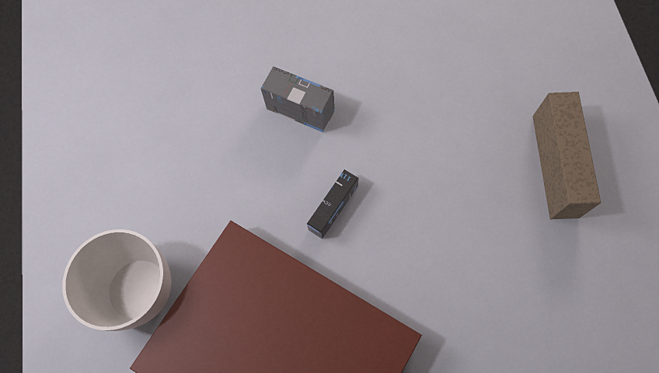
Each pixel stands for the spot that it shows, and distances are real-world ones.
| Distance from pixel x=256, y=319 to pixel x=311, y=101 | 202mm |
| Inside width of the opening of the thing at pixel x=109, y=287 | 76mm |
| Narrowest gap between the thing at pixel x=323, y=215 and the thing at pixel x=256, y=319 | 33mm |
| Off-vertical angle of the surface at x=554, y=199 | 0 deg |
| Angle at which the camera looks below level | 71 deg |
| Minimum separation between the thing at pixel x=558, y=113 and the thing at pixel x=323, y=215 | 176mm |
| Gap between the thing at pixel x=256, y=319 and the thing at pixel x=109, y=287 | 7mm |
